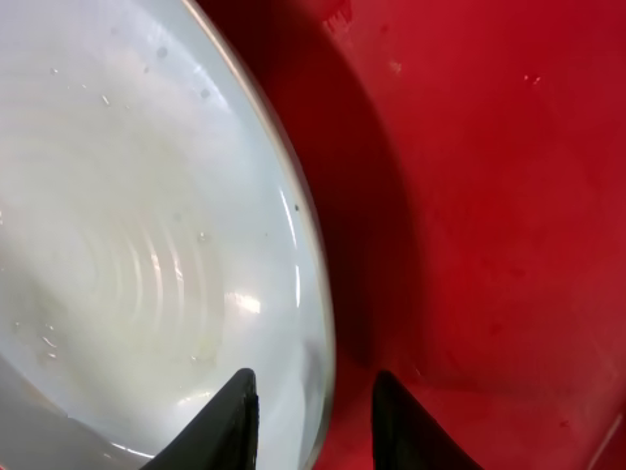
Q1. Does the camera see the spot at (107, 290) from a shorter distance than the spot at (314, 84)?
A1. No.

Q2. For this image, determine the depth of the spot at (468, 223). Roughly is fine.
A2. About 8cm.

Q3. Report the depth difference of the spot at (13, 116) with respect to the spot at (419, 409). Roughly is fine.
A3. About 4cm.

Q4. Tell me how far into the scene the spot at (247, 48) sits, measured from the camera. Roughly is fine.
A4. About 8cm.

